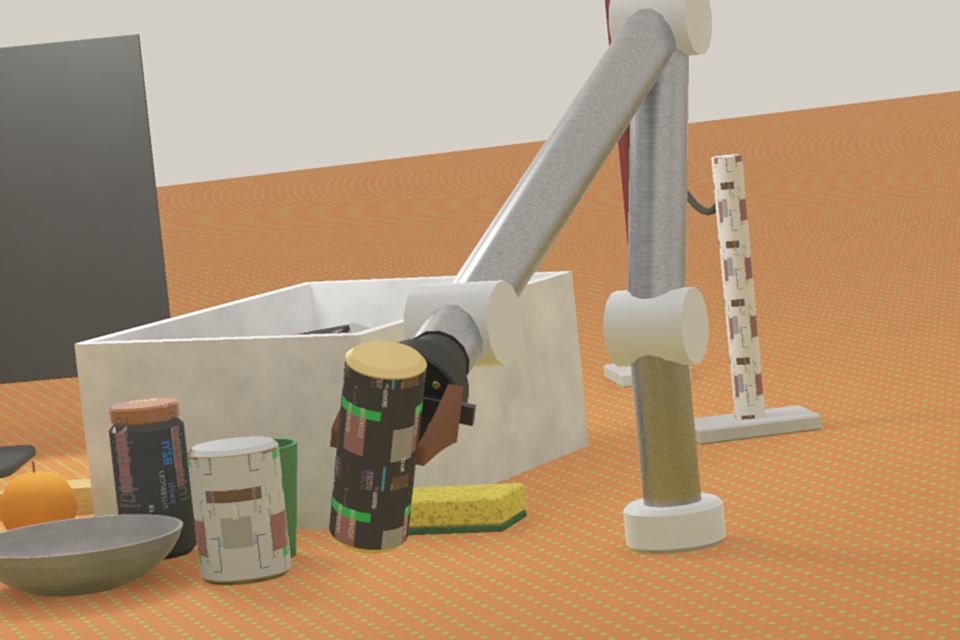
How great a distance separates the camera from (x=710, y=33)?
107.07 inches

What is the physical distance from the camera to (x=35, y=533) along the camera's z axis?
2.836m

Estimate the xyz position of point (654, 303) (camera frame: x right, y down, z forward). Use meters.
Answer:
(0.138, -0.013, 2.648)

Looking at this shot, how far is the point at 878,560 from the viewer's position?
8.362ft

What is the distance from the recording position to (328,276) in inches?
202.64

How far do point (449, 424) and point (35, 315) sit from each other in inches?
50.94

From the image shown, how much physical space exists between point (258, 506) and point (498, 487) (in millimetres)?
260

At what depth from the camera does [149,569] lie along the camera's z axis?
107.97 inches

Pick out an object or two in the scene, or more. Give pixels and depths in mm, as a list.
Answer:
- can (239, 510): 2696 mm
- bowl (85, 567): 2687 mm

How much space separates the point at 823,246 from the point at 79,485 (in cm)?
194.5

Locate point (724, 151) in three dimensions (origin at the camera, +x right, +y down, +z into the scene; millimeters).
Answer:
(504, -347, 6928)

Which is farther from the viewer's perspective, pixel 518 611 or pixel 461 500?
pixel 461 500

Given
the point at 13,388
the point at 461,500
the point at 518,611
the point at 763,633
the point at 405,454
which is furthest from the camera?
the point at 13,388

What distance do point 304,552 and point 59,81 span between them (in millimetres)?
801

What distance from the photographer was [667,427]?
2.659 metres

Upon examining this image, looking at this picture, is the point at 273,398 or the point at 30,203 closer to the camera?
the point at 273,398

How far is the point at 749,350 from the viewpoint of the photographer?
3201 millimetres

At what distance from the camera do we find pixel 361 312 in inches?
131.18
